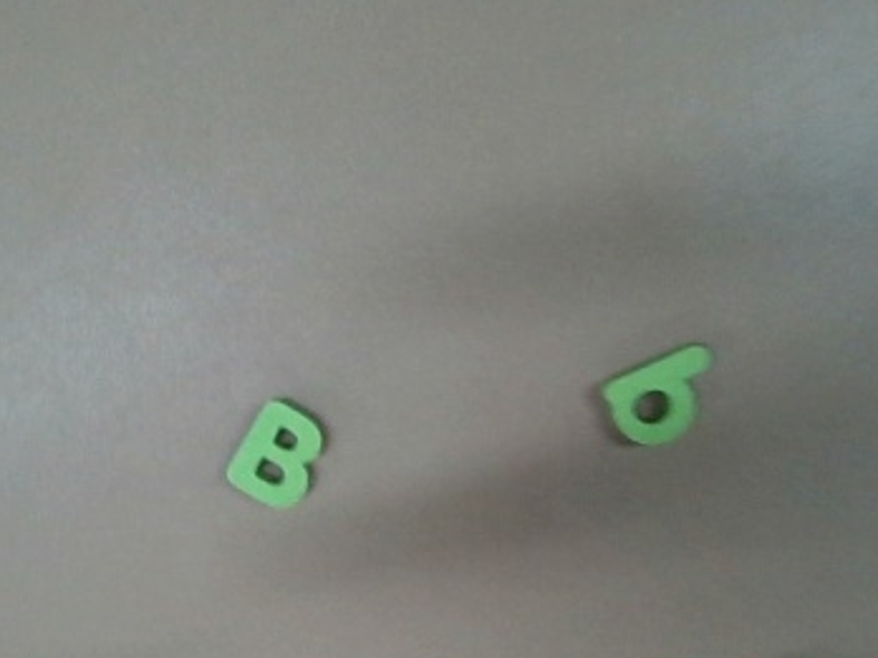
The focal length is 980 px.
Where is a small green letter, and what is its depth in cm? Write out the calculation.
Pixel: (283, 439)
Endpoints: (255, 500), (306, 413)
Apparent size = sqrt((306 - 255)^2 + (500 - 413)^2) = 101 px
True size: about 3.4 cm
Distance from the camera = focal length * true size / apparent size = 980 * 3.4 / 101 = 33.0 cm
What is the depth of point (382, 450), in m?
0.319
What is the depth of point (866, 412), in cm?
30.7
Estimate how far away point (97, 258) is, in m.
0.314
